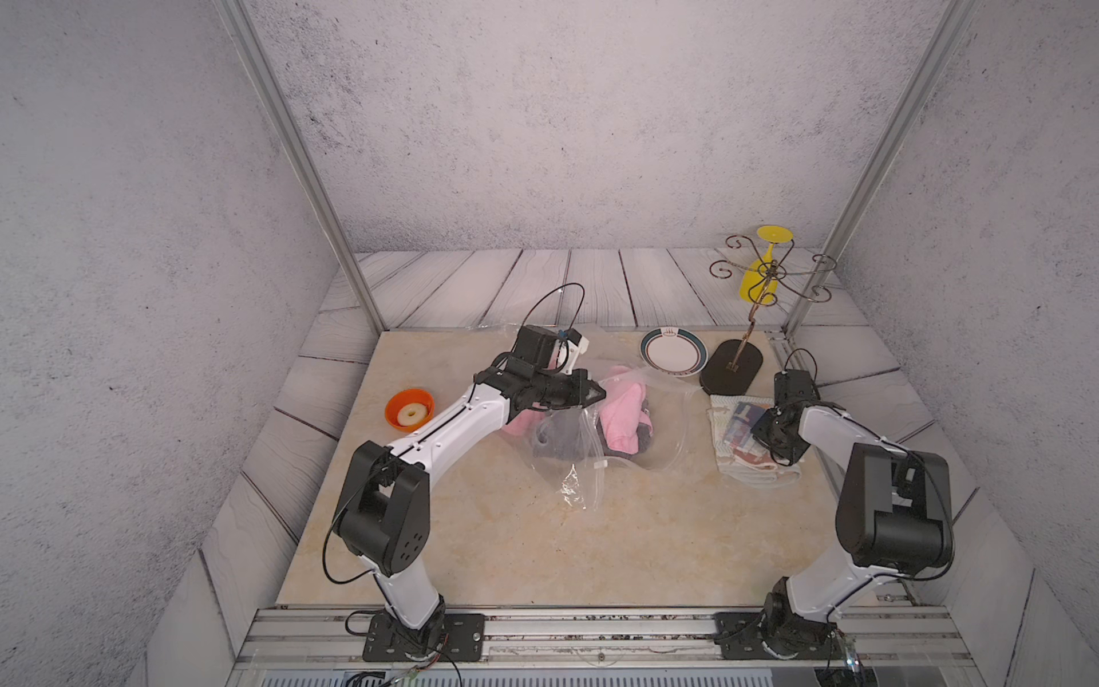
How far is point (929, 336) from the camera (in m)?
0.799
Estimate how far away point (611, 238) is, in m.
1.057
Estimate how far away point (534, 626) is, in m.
0.767
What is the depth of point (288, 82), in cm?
80.1
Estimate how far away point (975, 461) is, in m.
0.717
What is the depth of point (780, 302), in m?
1.214
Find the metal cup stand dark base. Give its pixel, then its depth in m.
(739, 362), 1.111 m
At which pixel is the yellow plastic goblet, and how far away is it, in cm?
(760, 282), 89.2 cm
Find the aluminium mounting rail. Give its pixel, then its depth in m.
(929, 637), 0.756 m
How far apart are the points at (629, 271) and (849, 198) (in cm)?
51.1
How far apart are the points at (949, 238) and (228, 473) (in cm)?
128.3
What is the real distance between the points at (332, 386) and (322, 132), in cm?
53.8
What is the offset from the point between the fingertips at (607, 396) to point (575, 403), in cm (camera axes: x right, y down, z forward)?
-6.4, 0.5, -8.6
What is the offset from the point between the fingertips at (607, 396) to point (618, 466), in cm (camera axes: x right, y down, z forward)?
2.4, 14.1, 2.4
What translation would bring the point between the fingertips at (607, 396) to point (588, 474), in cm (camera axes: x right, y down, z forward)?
-3.8, 14.7, -1.4
